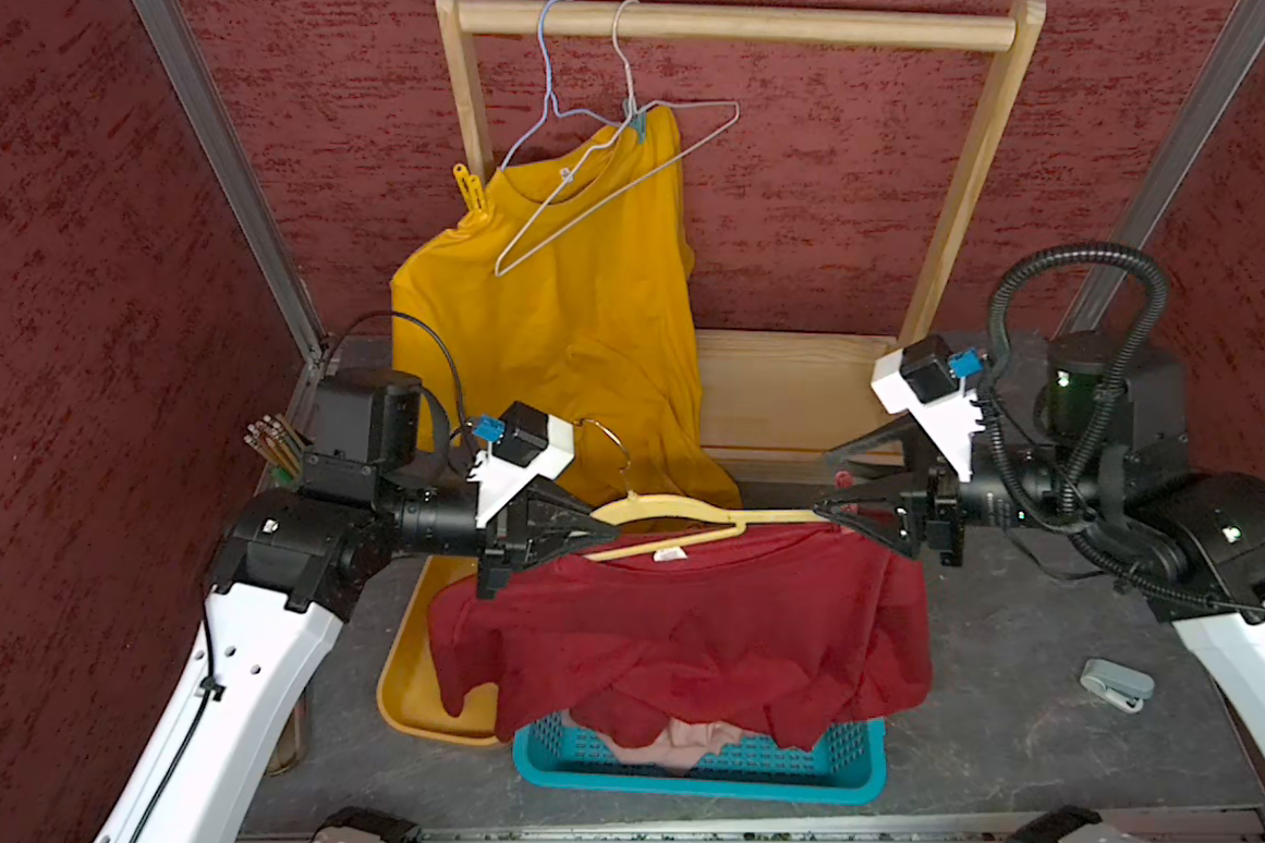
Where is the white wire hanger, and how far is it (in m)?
(666, 162), 0.914 m
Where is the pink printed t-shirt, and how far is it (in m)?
(682, 745), 0.808 m
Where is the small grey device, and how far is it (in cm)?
(1104, 681), 87.8 cm
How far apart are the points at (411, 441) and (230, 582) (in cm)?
14.1
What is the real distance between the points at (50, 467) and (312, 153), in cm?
49.7
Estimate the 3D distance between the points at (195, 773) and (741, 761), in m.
0.573
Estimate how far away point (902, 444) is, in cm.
56.9
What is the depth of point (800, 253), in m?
1.128
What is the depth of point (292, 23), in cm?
88.8
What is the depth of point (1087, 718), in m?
0.878
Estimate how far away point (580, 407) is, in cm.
104.4
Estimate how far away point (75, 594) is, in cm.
76.4
